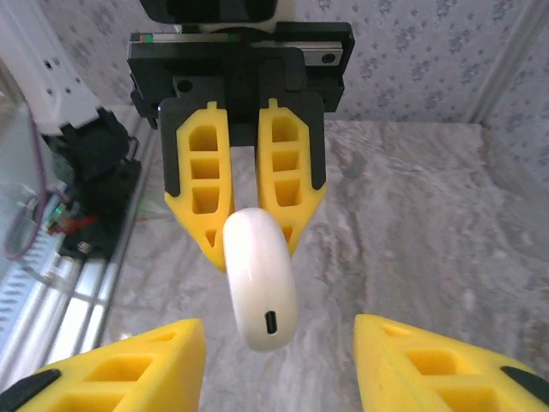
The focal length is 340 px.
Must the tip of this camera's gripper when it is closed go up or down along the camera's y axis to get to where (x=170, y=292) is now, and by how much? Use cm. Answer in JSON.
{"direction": "down", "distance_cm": 7.1}

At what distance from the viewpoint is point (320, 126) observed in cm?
13.7

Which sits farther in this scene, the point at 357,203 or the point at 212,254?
the point at 357,203

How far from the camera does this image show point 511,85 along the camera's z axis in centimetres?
72.1

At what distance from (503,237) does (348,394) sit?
14.25 inches

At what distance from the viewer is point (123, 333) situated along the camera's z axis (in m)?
0.37

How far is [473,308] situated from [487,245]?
0.416 ft

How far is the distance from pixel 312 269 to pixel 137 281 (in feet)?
0.74

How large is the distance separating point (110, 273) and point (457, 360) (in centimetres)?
44.0

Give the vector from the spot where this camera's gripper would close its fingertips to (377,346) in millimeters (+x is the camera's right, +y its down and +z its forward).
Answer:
(21, -5, -20)

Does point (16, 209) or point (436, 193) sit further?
point (436, 193)

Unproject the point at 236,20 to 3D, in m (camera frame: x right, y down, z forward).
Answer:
(-0.015, -0.071, 0.126)

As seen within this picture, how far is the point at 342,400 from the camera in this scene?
341mm

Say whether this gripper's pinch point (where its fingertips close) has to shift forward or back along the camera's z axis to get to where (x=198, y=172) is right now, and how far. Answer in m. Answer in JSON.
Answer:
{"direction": "forward", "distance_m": 0.039}

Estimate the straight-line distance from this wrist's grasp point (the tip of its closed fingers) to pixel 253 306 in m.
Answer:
0.01

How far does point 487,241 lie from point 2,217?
0.72 metres

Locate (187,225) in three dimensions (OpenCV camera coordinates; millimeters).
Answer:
(-34, 7, 128)

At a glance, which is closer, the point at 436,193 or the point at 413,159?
the point at 436,193

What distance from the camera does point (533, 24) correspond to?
25.60 inches

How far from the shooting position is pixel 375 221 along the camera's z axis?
1.721 ft

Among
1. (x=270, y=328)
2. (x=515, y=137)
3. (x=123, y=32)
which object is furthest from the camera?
(x=515, y=137)

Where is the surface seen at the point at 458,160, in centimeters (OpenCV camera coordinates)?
(36.1, -9.0, 65.8)

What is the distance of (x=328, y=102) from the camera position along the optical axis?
168mm

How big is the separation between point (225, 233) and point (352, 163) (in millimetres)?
546

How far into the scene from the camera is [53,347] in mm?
357

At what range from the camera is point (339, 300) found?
42.1cm

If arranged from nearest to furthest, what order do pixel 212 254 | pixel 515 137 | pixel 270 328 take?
pixel 270 328 < pixel 212 254 < pixel 515 137
